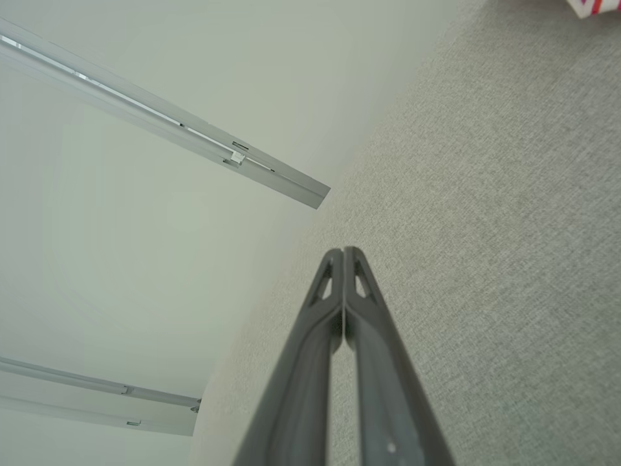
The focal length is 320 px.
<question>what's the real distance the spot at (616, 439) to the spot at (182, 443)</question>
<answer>1176 millimetres</answer>
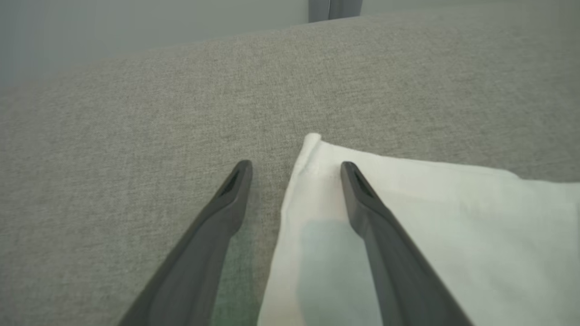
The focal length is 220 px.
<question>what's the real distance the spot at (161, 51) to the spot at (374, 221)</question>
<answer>179 millimetres</answer>
